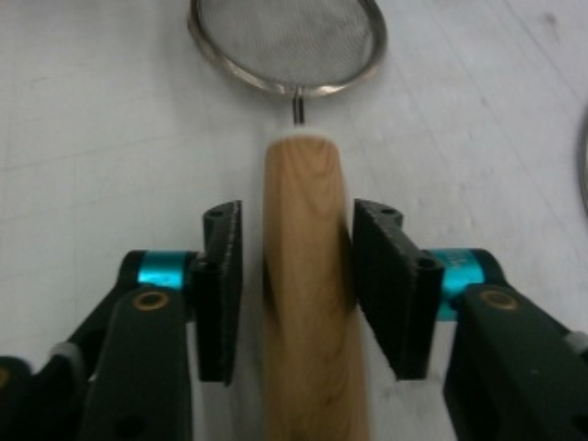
The wooden handle at (x=309, y=304) sits 0.10 metres from the camera.
The point at (x=370, y=248) sits 0.09 metres from the camera.
The point at (x=313, y=160) sits 0.12 metres from the camera.
The point at (x=462, y=223) sits 0.13 metres from the camera.
